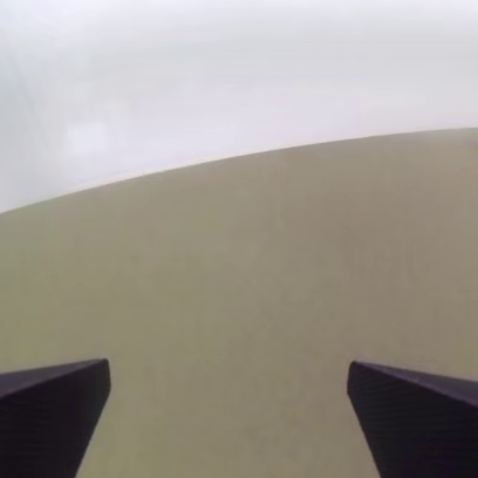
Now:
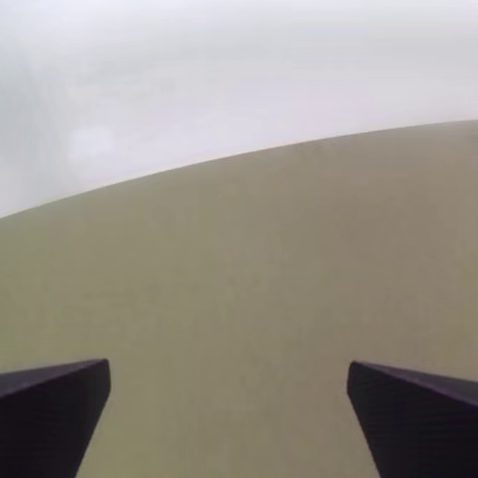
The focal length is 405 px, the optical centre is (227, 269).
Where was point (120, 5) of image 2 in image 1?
[111, 1]
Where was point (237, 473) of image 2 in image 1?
out of view
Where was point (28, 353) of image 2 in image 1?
[11, 357]
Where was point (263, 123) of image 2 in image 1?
[256, 125]
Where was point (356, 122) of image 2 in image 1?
[352, 126]
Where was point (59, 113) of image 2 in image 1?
[48, 111]
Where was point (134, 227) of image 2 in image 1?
[121, 231]
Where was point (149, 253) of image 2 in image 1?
[136, 258]
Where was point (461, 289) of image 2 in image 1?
[456, 300]
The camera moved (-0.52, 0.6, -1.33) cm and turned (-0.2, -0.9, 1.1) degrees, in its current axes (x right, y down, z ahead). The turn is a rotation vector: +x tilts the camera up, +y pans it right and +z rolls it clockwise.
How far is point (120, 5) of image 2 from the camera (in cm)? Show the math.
Match in image 1: (111, 1)
Lens distortion: too large to triangulate
Estimated depth ≈ 37.8 cm
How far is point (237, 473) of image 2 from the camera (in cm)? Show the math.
Match in image 1: out of view, so can't triangulate
Estimated depth ≈ 36.6 cm
